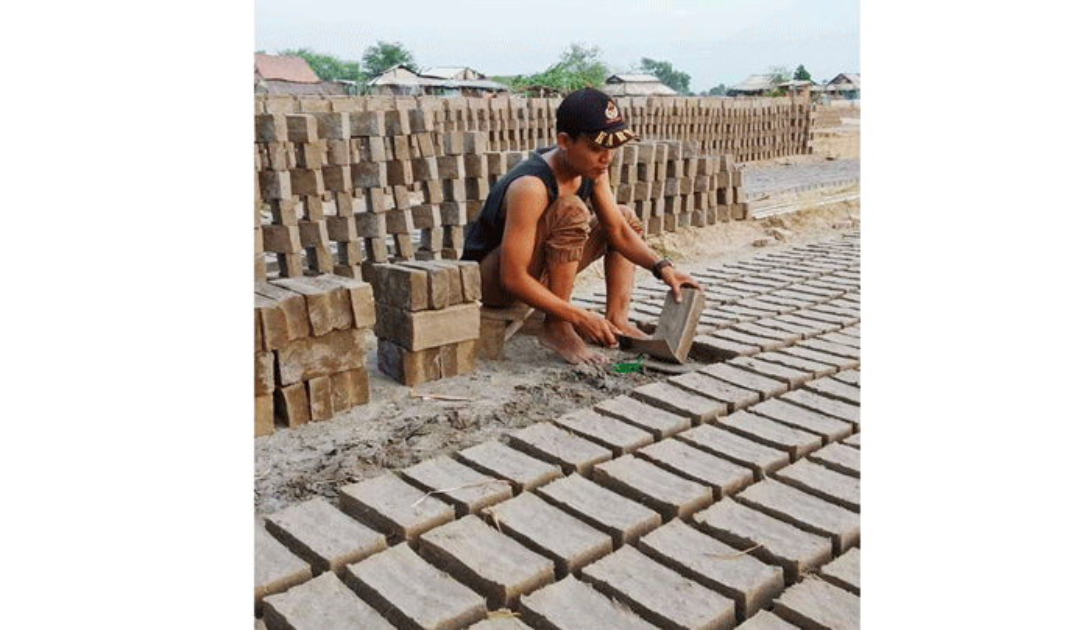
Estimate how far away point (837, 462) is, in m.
2.660
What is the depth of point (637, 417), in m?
2.973
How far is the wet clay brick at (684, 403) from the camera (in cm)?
309.4
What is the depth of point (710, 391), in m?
3.223
